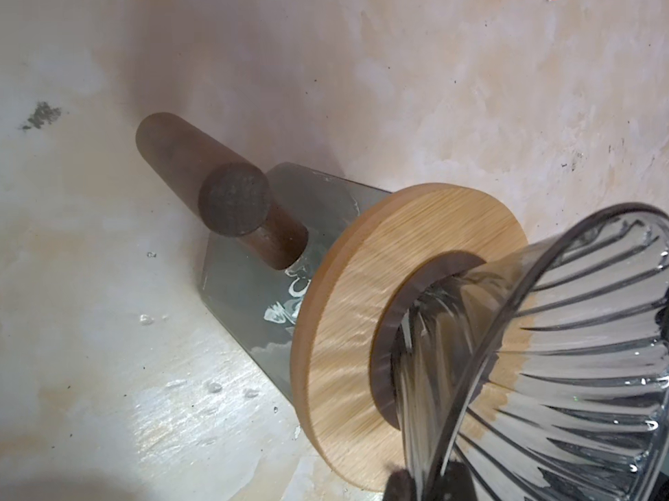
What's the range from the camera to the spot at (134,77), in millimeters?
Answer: 193
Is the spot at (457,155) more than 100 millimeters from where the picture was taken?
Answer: Yes
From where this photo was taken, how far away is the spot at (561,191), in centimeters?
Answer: 33.9
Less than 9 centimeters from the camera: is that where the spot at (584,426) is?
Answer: No
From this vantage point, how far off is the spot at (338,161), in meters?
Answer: 0.241
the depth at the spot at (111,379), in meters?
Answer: 0.214
